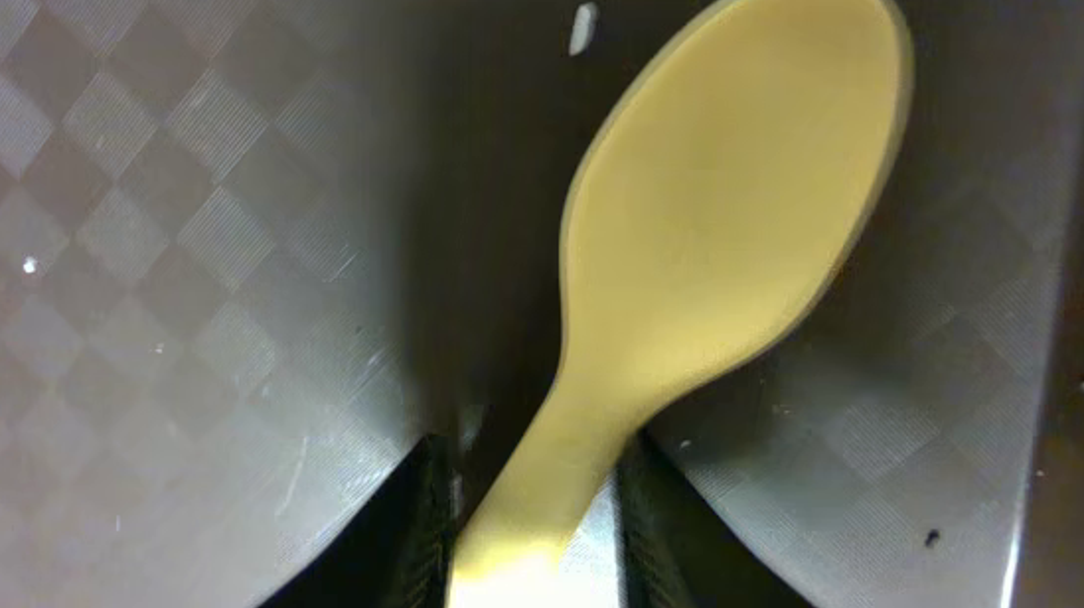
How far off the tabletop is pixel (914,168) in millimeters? Around 0 mm
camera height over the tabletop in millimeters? Around 92 mm
